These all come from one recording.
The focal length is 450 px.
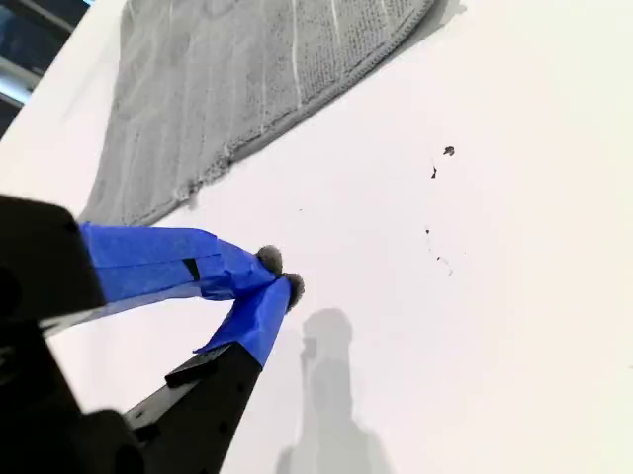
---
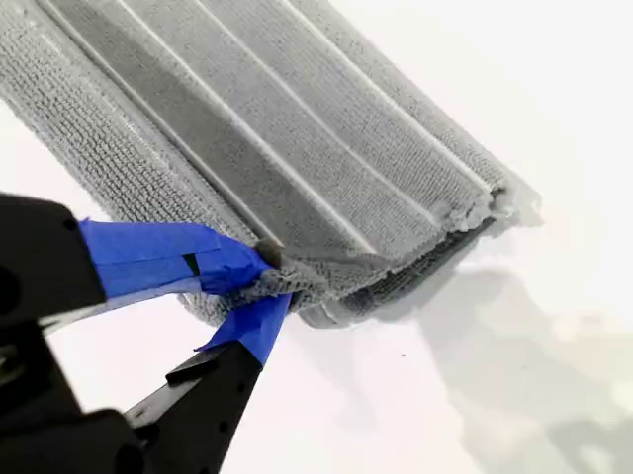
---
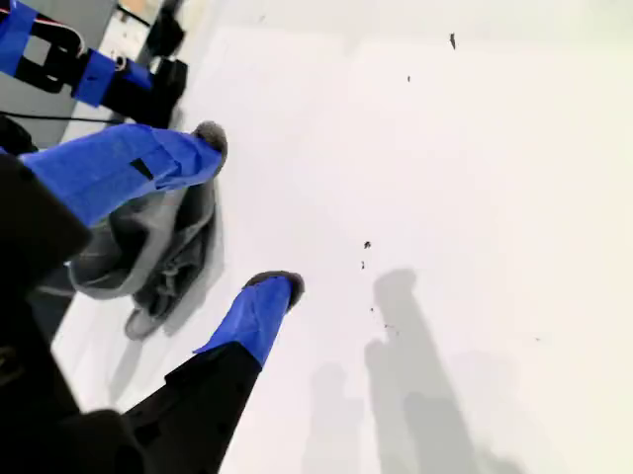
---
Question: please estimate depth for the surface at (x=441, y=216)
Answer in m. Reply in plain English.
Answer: About 0.160 meters from the camera.

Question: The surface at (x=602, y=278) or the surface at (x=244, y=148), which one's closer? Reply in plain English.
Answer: the surface at (x=602, y=278)

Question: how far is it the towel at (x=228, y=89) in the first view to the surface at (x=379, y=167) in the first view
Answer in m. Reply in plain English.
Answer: Around 0.118 meters, point to point.

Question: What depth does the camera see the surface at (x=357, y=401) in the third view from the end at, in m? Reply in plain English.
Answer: The surface at (x=357, y=401) in the third view from the end sits about 0.135 meters away.

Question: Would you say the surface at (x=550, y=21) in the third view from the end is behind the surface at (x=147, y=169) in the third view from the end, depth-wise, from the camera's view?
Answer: nope

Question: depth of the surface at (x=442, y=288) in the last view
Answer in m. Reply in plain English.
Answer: The depth is 0.149 meters.

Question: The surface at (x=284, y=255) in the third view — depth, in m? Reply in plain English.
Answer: 0.231 meters, roughly.

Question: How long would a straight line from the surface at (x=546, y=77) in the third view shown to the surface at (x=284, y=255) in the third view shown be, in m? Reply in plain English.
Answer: 0.140 meters or so.

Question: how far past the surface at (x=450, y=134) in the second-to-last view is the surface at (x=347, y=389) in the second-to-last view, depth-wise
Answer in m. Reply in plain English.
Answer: Something like 0.051 meters.

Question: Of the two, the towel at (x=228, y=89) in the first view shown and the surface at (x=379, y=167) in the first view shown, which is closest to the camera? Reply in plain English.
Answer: Going with the surface at (x=379, y=167) in the first view shown.

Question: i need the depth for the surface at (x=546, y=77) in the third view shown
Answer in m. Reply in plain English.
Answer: Maybe 0.143 meters.

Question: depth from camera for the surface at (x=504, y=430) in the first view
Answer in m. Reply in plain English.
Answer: 0.108 meters from the camera.

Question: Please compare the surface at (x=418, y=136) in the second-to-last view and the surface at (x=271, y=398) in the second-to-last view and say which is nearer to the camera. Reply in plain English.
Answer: The surface at (x=418, y=136) in the second-to-last view, it seems.

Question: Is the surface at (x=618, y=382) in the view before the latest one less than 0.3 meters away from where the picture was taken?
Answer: yep

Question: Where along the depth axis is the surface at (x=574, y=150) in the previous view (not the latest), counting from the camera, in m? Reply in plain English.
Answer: Depth: 0.148 meters.

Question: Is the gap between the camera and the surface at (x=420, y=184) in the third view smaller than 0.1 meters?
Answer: nope

